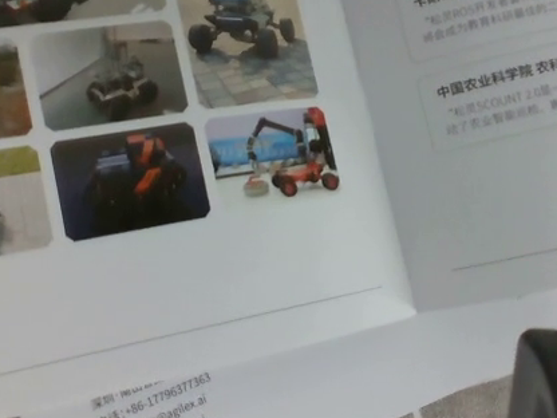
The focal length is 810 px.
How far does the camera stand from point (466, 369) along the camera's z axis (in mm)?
291

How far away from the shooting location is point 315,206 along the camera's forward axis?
246mm

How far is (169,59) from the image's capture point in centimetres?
23.7

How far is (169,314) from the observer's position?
8.91 inches

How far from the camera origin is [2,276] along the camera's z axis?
0.212 metres

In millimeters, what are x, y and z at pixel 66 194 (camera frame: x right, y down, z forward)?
(-58, -4, 220)

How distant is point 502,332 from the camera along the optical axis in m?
0.298

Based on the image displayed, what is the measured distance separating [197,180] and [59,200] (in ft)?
0.129

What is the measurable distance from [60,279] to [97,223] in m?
0.018

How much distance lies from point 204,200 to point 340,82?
0.201 feet

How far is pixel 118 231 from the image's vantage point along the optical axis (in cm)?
22.3

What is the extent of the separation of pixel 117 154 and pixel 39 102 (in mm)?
25

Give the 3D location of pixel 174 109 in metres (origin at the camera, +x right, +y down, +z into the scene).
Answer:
(-0.030, -0.029, 0.234)

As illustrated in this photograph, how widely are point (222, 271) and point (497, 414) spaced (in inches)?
5.03

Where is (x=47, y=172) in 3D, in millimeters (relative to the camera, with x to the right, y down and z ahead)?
(-63, -10, 219)

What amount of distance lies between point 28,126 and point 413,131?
11.7cm

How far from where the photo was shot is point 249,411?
261 millimetres

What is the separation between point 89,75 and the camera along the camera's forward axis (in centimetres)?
22.7
